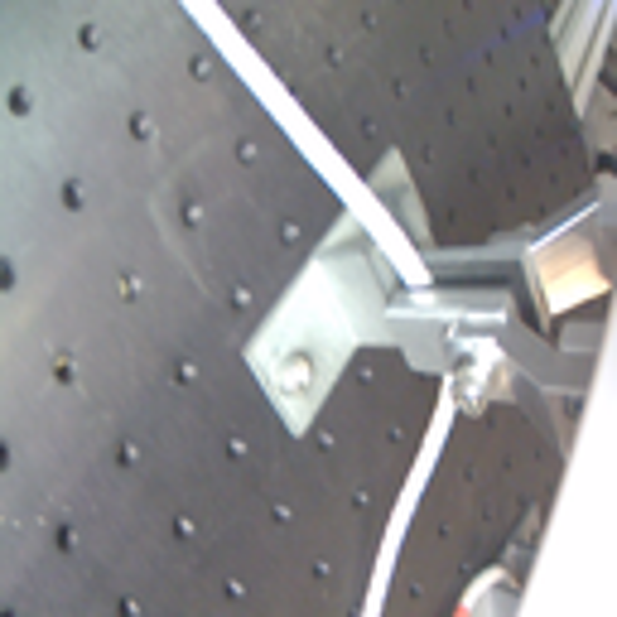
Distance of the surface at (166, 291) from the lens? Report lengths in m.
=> ~0.140 m
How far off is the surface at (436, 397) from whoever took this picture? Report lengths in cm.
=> ~20.9 cm
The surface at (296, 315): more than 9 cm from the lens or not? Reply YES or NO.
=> YES
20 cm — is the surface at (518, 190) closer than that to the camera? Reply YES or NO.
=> NO
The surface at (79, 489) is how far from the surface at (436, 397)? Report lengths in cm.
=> ~14.5 cm
